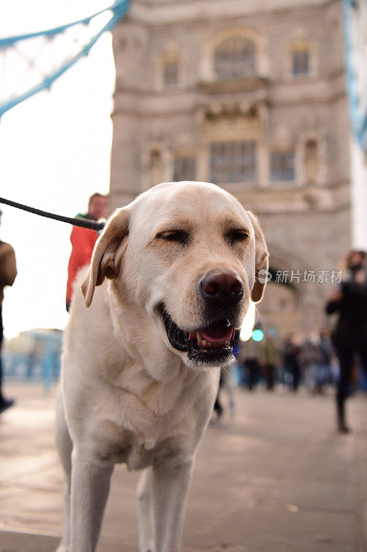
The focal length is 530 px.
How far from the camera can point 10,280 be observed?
7.72 feet

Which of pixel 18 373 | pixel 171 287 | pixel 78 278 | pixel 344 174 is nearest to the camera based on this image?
pixel 171 287

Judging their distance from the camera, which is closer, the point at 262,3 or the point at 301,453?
the point at 301,453

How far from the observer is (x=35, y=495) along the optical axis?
303 centimetres

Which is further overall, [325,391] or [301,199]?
[301,199]

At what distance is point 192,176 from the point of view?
77.7 ft

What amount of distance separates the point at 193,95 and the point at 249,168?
438 centimetres

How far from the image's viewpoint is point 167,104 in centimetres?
2434

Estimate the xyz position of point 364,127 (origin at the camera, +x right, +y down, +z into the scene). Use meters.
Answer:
(4.26, -3.49, 12.48)

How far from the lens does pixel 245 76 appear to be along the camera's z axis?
23.8m

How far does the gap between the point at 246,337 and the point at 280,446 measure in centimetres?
336

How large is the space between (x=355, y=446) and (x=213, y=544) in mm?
3351

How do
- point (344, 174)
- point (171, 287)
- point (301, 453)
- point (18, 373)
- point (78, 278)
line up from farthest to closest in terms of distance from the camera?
point (344, 174) → point (18, 373) → point (301, 453) → point (78, 278) → point (171, 287)

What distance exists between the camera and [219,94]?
23.7 m

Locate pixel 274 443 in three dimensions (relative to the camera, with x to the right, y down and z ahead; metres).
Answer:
(0.93, 1.70, 5.40)

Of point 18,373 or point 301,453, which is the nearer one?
point 301,453

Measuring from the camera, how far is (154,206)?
1.70m

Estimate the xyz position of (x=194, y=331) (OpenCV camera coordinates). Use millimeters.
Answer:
(31, 163, 1557)

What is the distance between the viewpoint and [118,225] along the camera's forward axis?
5.78 feet

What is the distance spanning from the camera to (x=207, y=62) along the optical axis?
24.3 m

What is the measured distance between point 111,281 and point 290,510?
1930 mm

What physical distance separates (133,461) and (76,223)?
3.11 feet

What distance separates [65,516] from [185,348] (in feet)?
3.71
